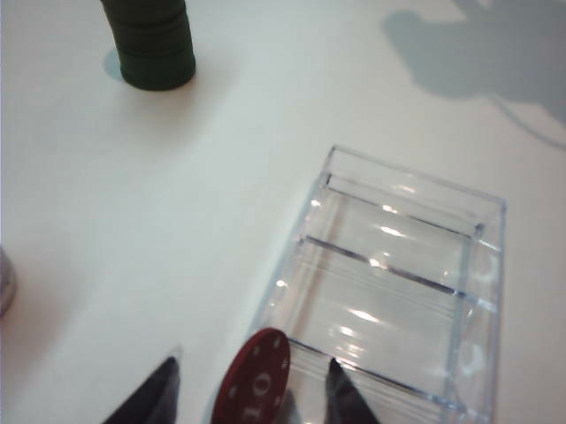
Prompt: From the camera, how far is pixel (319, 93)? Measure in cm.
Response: 22.9 centimetres

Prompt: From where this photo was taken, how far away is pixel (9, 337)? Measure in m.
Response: 0.140 metres

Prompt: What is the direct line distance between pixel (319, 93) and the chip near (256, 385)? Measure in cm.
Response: 16.6 centimetres

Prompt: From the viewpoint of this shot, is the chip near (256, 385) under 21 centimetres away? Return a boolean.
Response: true

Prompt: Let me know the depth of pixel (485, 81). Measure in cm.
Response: 24.8 centimetres

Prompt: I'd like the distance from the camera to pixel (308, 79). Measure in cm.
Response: 23.4 centimetres

